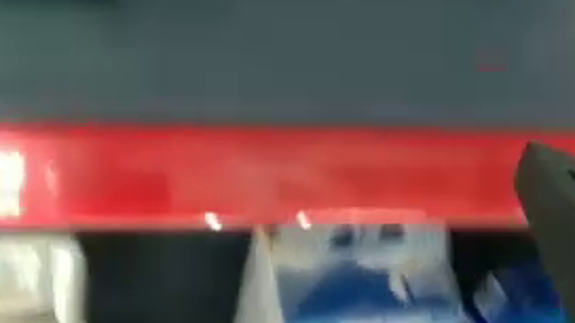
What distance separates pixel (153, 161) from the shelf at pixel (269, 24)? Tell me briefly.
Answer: roughly 99 millimeters
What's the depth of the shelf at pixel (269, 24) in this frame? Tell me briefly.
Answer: The depth is 332 millimeters.
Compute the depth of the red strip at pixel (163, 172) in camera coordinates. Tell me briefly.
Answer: 275 millimeters or so.
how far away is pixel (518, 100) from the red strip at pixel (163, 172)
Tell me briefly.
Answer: It's about 163 millimeters.
